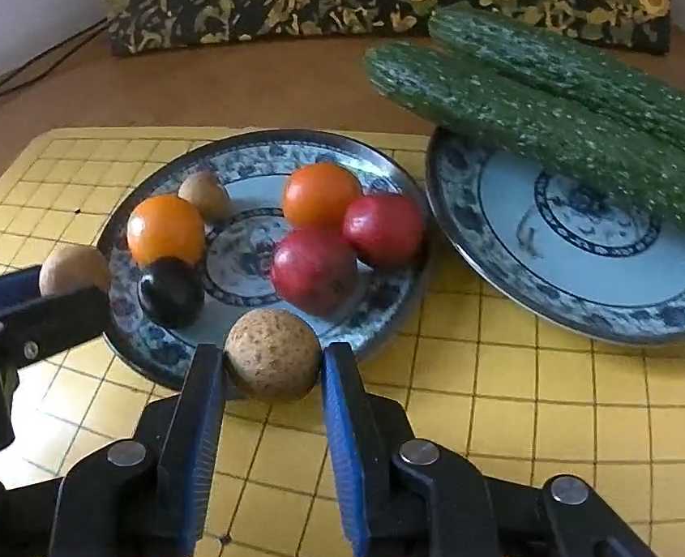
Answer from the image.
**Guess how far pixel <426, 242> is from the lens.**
197 millimeters

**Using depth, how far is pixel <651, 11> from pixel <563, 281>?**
295 millimeters

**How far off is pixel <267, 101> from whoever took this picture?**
307 millimeters

